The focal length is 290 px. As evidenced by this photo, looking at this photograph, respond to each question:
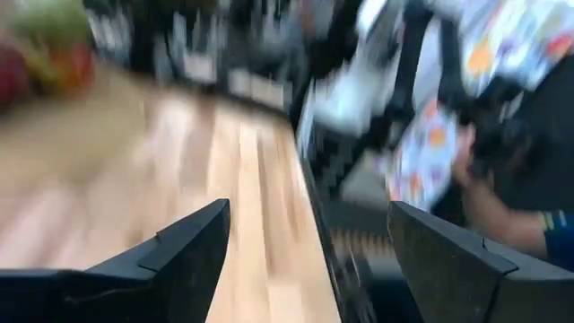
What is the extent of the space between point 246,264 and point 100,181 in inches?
8.36

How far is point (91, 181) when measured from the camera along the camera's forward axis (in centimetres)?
36.1

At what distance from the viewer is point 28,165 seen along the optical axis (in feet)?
1.112

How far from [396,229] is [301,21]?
0.579m

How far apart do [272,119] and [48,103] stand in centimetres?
42.3

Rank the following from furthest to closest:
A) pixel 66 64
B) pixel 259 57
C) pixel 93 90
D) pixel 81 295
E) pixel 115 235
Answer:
pixel 259 57 → pixel 93 90 → pixel 66 64 → pixel 115 235 → pixel 81 295

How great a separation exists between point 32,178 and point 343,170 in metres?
0.642

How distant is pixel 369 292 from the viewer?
1.377 feet

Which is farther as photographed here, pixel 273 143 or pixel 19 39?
pixel 273 143

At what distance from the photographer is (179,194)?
0.408 metres

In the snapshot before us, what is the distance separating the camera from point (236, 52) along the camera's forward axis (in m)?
0.611

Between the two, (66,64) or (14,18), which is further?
(66,64)

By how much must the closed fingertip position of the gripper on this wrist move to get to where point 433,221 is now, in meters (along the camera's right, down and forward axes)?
(0.033, -0.002, -0.024)

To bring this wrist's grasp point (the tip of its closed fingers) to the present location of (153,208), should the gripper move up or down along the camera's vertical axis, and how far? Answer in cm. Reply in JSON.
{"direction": "down", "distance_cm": 3.8}

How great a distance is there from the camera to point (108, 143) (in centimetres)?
42.4

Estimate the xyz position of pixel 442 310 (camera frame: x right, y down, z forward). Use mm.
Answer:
(41, 39, 77)

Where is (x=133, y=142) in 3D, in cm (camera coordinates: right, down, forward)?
(-24.1, -3.4, 44.8)

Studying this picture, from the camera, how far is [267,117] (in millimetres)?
704

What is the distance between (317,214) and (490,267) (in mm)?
452

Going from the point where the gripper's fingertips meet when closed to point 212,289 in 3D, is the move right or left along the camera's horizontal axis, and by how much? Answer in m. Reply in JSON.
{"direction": "left", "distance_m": 0.033}

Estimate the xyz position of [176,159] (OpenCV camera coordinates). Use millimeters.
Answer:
(-179, -7, 462)

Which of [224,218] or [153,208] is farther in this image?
[153,208]

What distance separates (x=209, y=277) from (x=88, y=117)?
0.474 metres

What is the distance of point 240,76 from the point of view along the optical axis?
64.2cm

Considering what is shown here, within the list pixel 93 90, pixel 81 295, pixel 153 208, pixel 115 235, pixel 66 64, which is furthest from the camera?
pixel 93 90

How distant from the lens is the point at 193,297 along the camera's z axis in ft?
0.242

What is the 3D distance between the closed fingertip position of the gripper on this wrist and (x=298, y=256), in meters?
0.325
